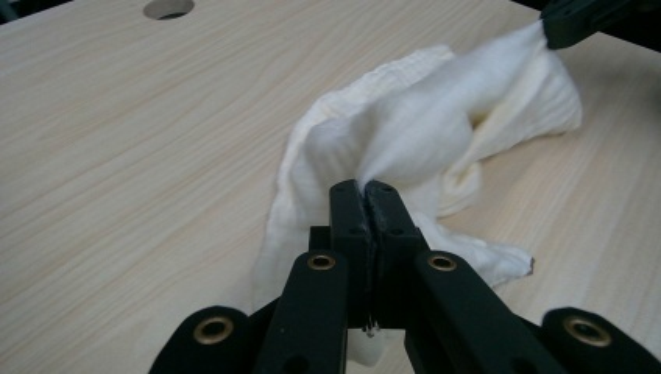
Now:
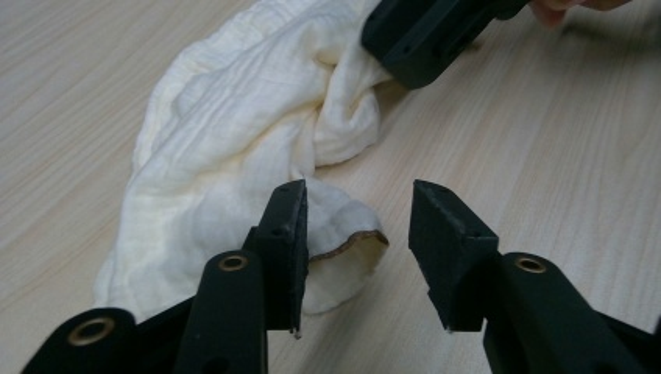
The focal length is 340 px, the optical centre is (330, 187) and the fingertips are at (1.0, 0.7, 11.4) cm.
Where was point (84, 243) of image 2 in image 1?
[236, 242]
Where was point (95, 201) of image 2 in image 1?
[244, 208]
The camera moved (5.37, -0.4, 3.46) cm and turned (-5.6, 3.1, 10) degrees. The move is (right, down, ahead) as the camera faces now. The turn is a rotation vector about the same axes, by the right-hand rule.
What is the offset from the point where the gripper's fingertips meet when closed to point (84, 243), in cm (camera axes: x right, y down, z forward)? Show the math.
Match in image 1: (236, 242)
Lens distortion: small
Without the rotation = (236, 242) rotated by (5.6, -3.1, -10) degrees = (226, 226)
Disparity in x = 226 − 84 = 142 px
Pixels from centre = 226 − 330 = -104 px
Depth = (focal length × move right − pixels from centre × move ahead) ÷ disparity = (340 × 5.37 − (-104) × 3.46) ÷ 142 = (1825.8 − (-359.84)) ÷ 142 = 2185.64 ÷ 142 = 15.4 cm
Right of the camera ≈ -11.3 cm
Down from the camera ≈ 2.6 cm
From the fingertips = (right, down, depth) − fingertips = (-11.3, 2.6, 15.4) − (1.0, 0.7, 11.4) = (-12.3, 1.9, 4.0) cm
Between the fingers? no
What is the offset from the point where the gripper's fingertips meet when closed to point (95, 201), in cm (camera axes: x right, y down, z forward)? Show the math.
Match in image 1: (244, 208)
Lens distortion: small
Without the rotation = (244, 208) rotated by (5.6, -3.1, -10) degrees = (227, 191)
Disparity in x = 227 − 95 = 132 px
Pixels from centre = 227 − 330 = -103 px
Depth = (focal length × move right − pixels from centre × move ahead) ÷ disparity = (340 × 5.37 − (-103) × 3.46) ÷ 132 = (1825.8 − (-356.38)) ÷ 132 = 2182.18 ÷ 132 = 16.5 cm
Right of the camera = (x − centre x) × depth ÷ focal length = (95 − 330) × 16.5 ÷ 340 = -11.4 cm
Down from the camera = (y − centre y) × depth ÷ focal length = (201 − 187) × 16.5 ÷ 340 = 0.7 cm
From the fingertips = (right, down, depth) − fingertips = (-11.4, 0.7, 16.5) − (1.0, 0.7, 11.4) = (-12.4, 0.0, 5.1) cm
Between the fingers? no
